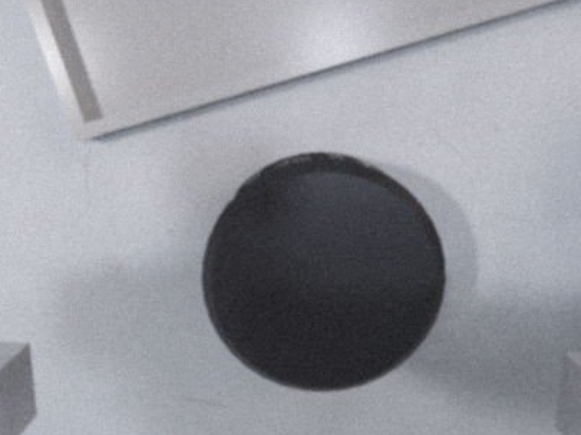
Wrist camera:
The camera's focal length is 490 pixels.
Input: How far does the can at pixel (323, 273) lie from the point of view of this shot? (in millimeters)
Output: 167 mm.
Input: From the camera's point of view, is the point at (479, 194) more than 400 mm away?
Output: No
Input: Report the point-to-point distance between the point at (205, 234) and the can at pixel (323, 273). (in millimeters)
Output: About 57 mm, straight-line.
Input: How far does the point at (297, 342) lie from the point of view of this shot? (in millimeters)
Output: It's roughly 172 mm from the lens.
Input: Please verify whether the lens is less than 460 mm from the point at (465, 349).
Output: Yes
